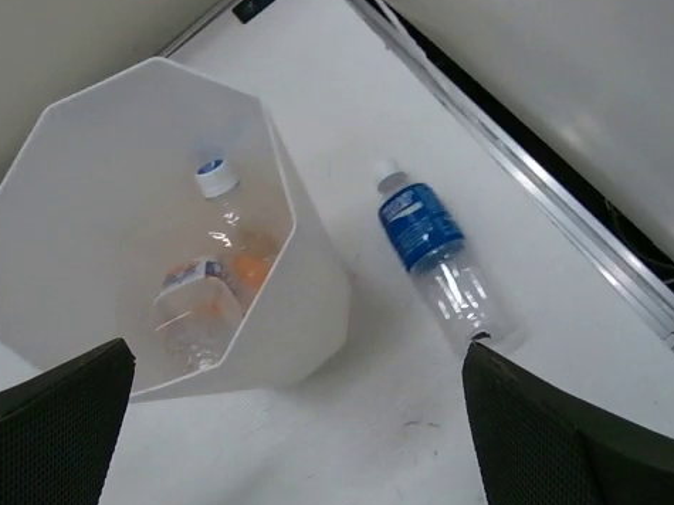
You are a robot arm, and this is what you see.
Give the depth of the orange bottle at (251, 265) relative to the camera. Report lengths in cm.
50.6

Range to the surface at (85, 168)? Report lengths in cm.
40.8

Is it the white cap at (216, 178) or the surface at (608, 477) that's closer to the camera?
surface at (608, 477)

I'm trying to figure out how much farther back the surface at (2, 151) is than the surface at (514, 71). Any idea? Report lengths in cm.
13.1

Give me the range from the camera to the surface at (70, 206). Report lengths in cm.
40.8

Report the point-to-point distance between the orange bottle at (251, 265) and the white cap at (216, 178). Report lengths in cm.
9.2

